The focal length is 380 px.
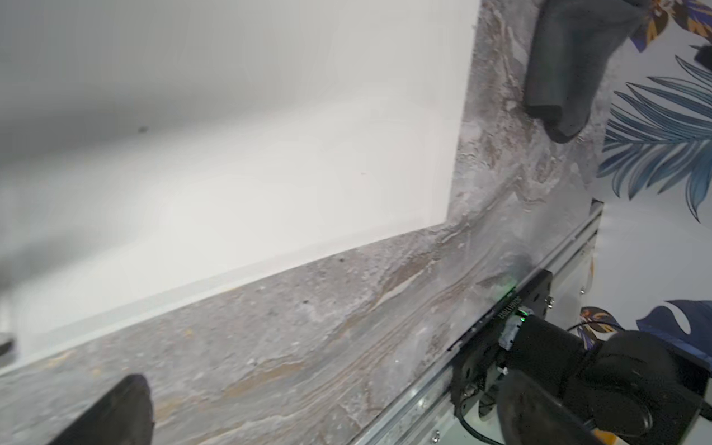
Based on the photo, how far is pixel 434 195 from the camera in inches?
10.18

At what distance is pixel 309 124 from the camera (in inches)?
6.68

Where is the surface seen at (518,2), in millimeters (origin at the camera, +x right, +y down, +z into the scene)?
(114, -147, 265)

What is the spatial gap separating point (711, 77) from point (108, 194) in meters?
0.681

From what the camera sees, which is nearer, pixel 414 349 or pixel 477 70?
pixel 477 70

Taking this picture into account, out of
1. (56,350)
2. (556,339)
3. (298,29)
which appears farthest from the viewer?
(556,339)

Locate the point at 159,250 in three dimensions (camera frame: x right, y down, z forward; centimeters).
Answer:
(-7.5, 1.0, 13.8)

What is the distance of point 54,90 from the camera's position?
4.01 inches

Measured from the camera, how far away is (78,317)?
126 millimetres

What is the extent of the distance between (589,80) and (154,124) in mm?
352

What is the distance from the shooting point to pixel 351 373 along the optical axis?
0.830ft

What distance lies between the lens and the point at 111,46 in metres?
0.108

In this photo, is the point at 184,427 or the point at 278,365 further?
the point at 278,365

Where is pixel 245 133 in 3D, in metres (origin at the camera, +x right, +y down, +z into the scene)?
(-0.046, -0.034, 0.149)

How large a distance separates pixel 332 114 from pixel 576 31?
25.2 centimetres

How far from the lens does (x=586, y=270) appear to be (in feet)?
2.057

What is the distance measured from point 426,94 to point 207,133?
13.5 centimetres

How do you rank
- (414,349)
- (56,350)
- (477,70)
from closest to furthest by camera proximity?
1. (56,350)
2. (477,70)
3. (414,349)

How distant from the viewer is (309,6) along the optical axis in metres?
0.151

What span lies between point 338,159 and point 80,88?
0.366ft

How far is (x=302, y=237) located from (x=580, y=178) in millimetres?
432

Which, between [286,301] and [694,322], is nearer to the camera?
[286,301]

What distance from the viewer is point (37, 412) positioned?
4.97 inches
